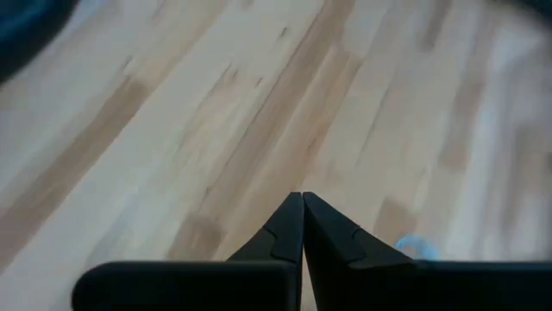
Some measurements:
Let me check the distance from the surface at x=314, y=114 to the surface at x=147, y=97. Answer in centimeters.
Answer:
17.5 cm
Say the depth of the surface at x=147, y=97. Answer in centimeters.
Answer:
27.5 cm
Estimate depth: the surface at x=223, y=168. Answer in centimeters.
Answer:
27.3 cm
I need to know: is the surface at x=229, y=174 over 55 cm from the camera?
Answer:
No
